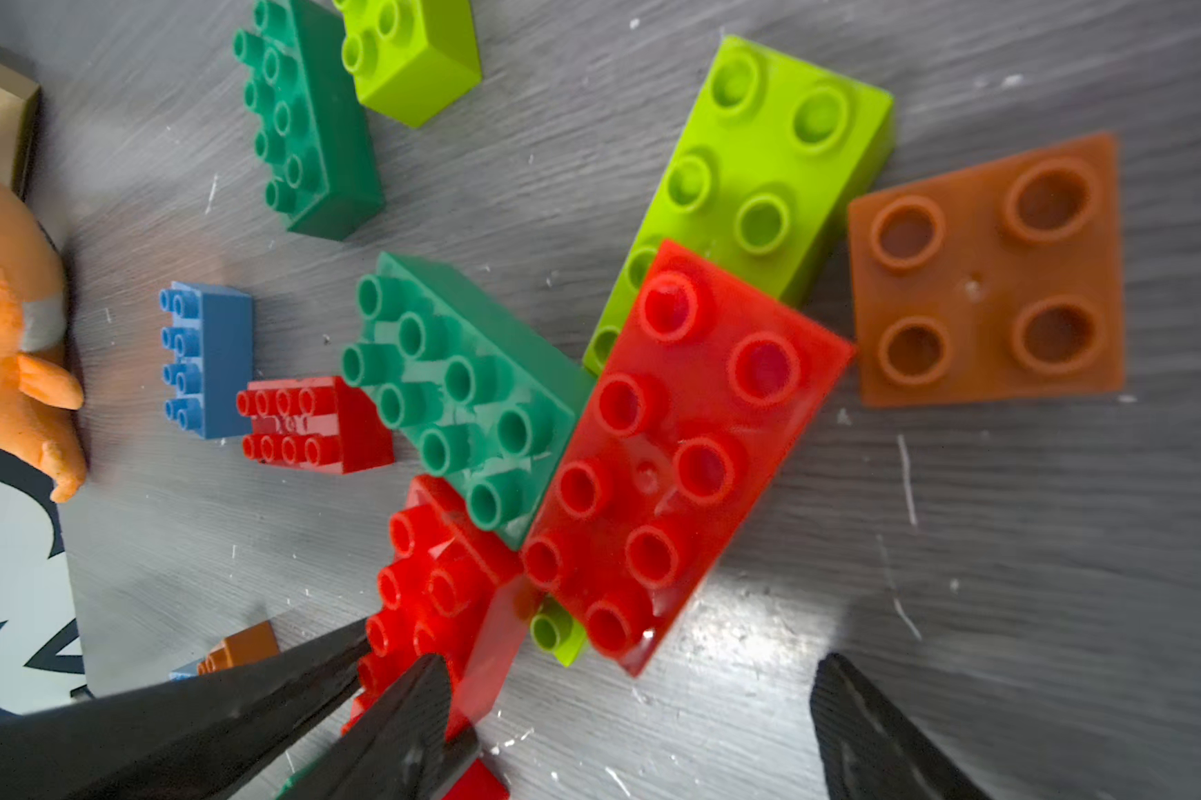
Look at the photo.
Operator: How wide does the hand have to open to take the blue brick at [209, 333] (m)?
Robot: My estimate is 0.037 metres.
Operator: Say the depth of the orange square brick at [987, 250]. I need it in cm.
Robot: Somewhere near 6.7 centimetres.
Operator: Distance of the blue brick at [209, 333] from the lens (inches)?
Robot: About 8.2 inches from the camera.
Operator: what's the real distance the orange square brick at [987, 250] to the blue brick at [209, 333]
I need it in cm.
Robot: Around 28.3 centimetres, point to point.
